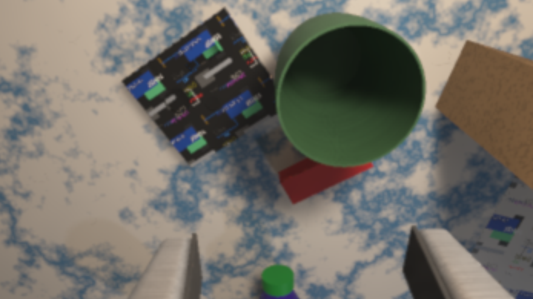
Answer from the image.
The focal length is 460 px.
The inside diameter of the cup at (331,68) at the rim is 0.082 meters.
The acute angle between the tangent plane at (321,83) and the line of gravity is 90 deg.
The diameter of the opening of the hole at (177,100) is 0.021 meters.
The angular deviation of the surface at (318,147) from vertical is 1 deg.
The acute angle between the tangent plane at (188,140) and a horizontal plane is 0 deg.
